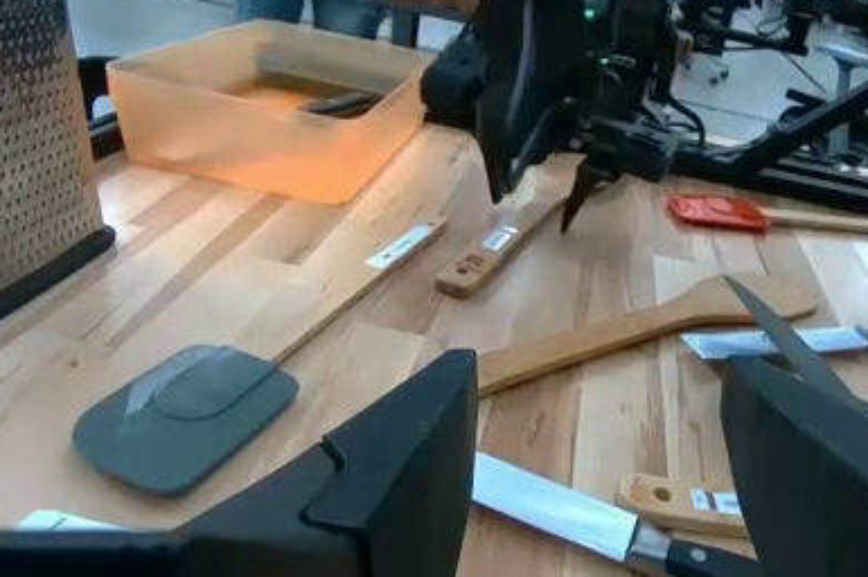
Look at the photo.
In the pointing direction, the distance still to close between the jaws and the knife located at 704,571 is 13 cm.
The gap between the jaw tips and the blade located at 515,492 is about 21 cm.
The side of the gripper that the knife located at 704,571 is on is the right.
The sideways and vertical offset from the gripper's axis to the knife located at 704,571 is 5 cm to the right and 15 cm down.
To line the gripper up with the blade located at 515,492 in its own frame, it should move 2 cm to the left and 14 cm down.
